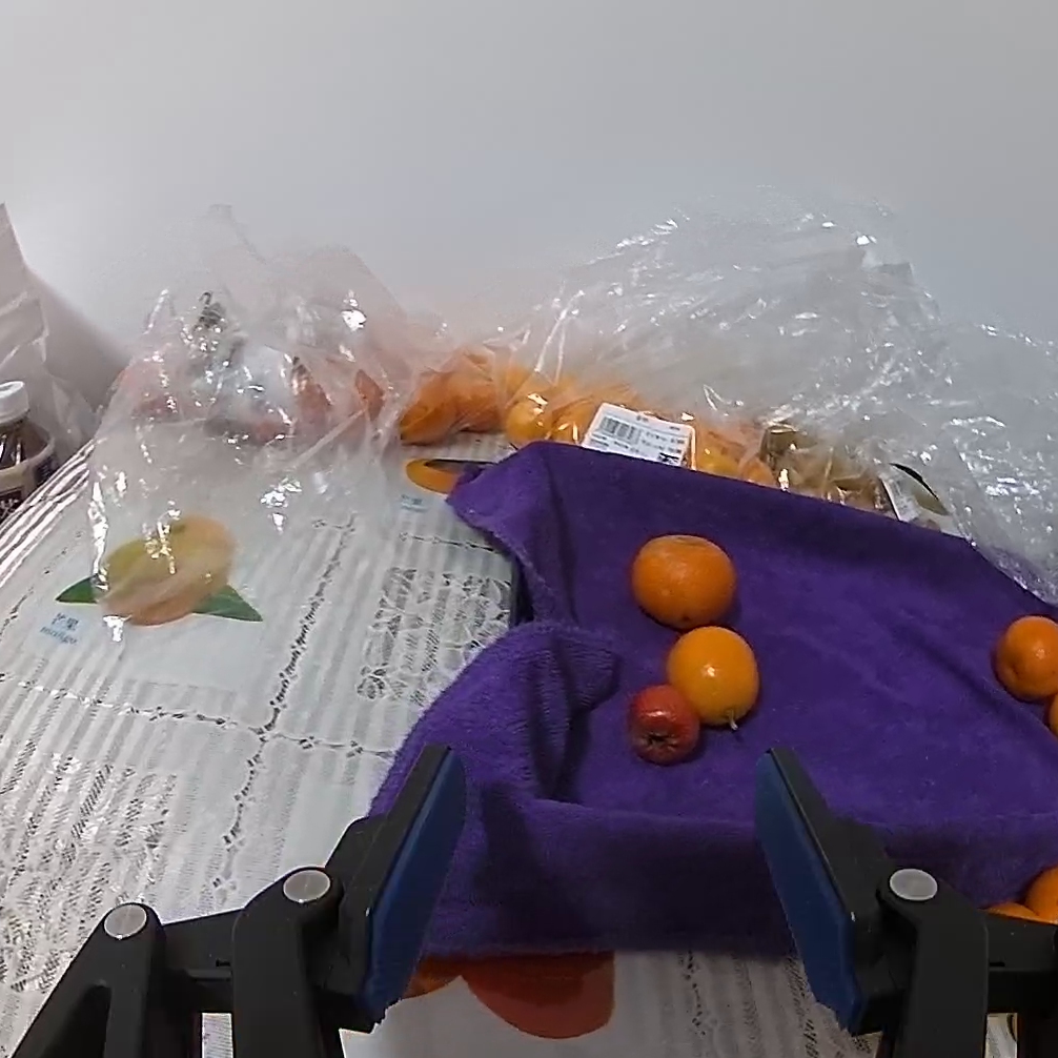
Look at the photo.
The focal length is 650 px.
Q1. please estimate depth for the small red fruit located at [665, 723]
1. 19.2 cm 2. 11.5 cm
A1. 1

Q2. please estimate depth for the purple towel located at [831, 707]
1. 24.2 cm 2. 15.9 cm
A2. 1

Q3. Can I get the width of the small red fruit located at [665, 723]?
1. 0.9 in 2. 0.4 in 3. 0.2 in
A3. 1

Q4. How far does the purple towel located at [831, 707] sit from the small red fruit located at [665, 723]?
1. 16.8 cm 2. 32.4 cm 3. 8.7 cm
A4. 3

